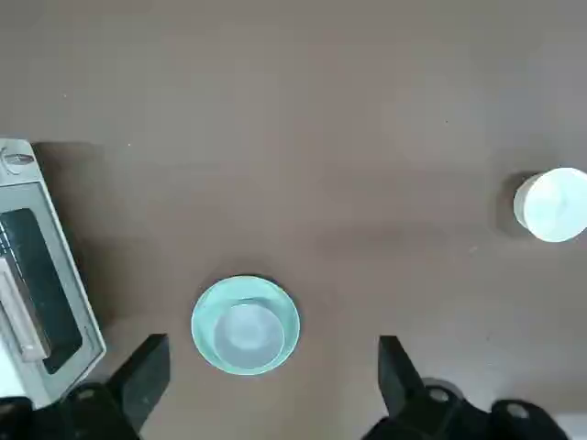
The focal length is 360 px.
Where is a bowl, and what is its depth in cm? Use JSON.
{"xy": [554, 203], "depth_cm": 60.1}
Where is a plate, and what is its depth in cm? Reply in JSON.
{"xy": [206, 320], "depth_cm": 61.3}
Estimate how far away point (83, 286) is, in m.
0.60
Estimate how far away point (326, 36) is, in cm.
54.4
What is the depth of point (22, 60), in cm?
53.7
